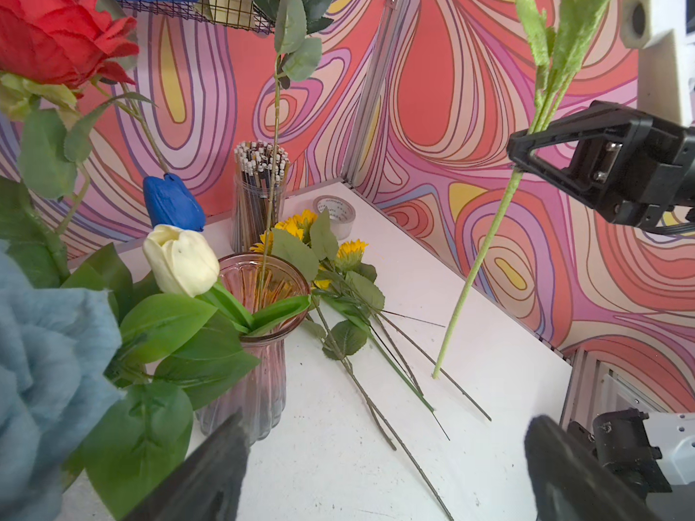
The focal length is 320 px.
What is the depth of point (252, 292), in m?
0.324
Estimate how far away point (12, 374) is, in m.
0.087
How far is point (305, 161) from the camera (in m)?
0.802
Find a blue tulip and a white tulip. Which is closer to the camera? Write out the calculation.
Blue tulip: at (172, 206), depth: about 22.1 cm
White tulip: at (178, 252), depth: about 17.7 cm
Depths: 17.7 < 22.1
Closer: white tulip
